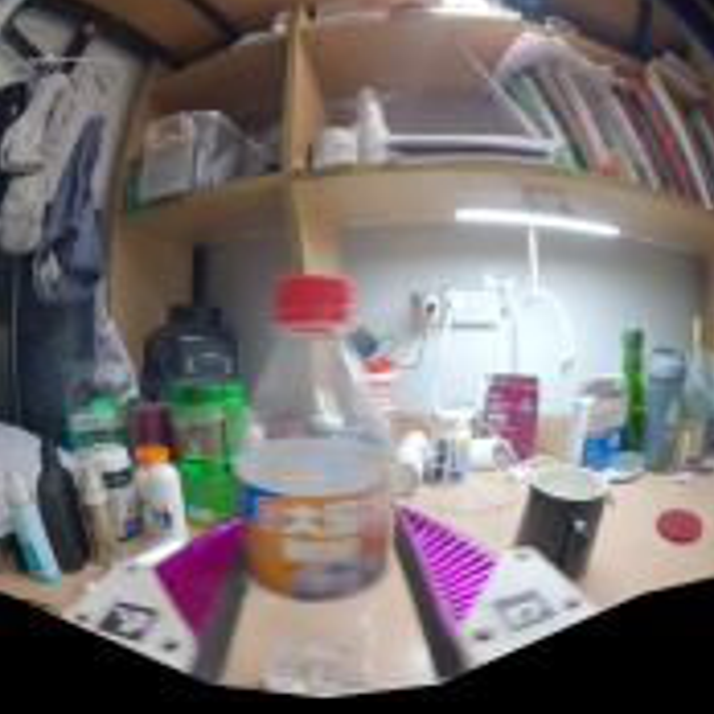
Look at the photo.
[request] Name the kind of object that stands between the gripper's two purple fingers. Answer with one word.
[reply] Bottle
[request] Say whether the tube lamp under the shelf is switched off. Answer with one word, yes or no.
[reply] No
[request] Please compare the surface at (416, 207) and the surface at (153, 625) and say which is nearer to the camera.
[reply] surface at (153, 625)
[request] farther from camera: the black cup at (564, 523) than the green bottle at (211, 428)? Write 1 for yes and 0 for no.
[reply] 0
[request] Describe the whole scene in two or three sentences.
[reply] A gripper with purple ribbed fingers is at a cluttered wooden desk, with a clear plastic bottle between its fingers. Bottles, containers, a dark mug and other items stand on the desk, with a lit tube lamp above them. Wooden shelves overhead hold books and boxes, and clothes hang on the left.
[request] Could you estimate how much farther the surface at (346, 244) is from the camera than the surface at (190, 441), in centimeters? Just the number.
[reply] 48.4
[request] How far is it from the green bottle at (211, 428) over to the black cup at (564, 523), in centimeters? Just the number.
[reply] 37.9
